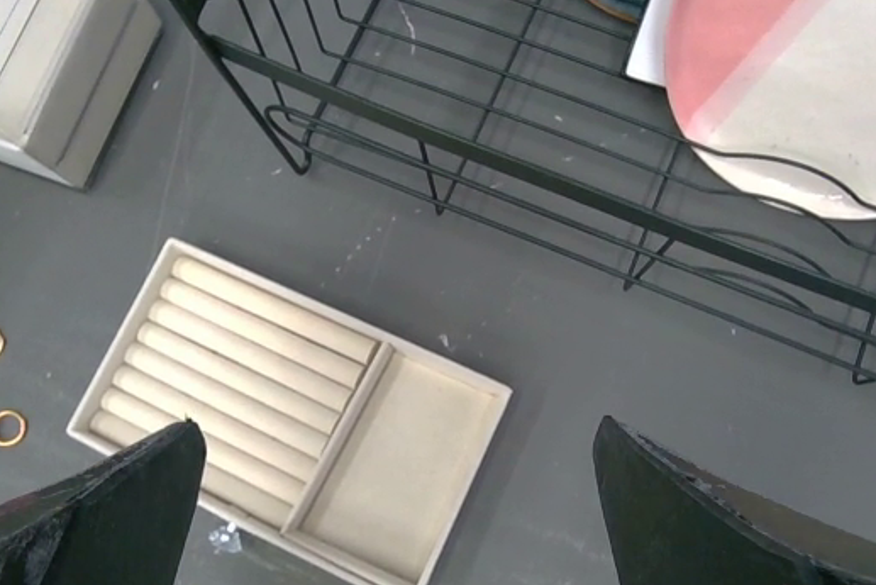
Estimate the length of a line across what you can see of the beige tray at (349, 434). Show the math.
Real span ≈ 13.2 cm
Edge pixels: (238, 524), (336, 312)
Apparent span = √((336 - 238)² + (524 - 312)²) = 234 px
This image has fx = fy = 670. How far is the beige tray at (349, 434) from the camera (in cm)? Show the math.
Distance = focal length · real span / apparent span = 670 · 13.2 / 234 = 37.8 cm
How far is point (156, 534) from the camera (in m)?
0.122
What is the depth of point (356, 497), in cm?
39.0
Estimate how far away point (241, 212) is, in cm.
43.7
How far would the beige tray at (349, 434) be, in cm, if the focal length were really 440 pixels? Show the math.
Distance = focal length · real span / apparent span = 440 · 13.2 / 234 = 24.8 cm
